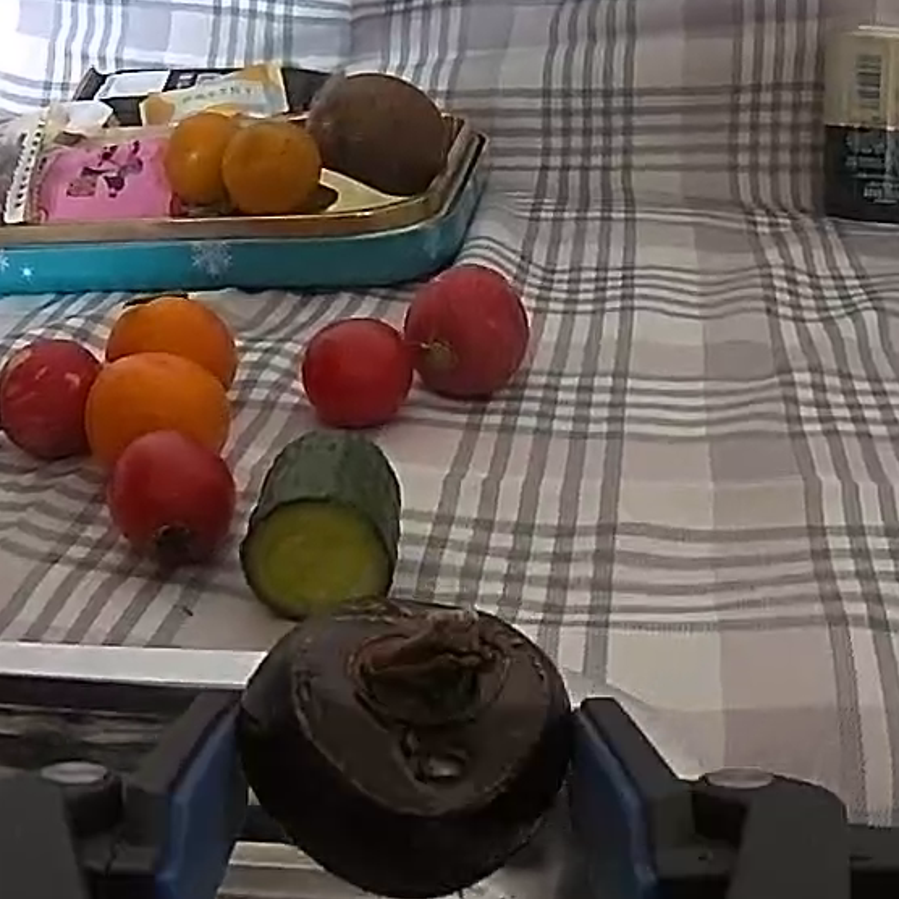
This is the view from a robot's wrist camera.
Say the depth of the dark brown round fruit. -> roughly 126 millimeters
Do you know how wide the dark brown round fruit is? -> roughly 36 millimeters
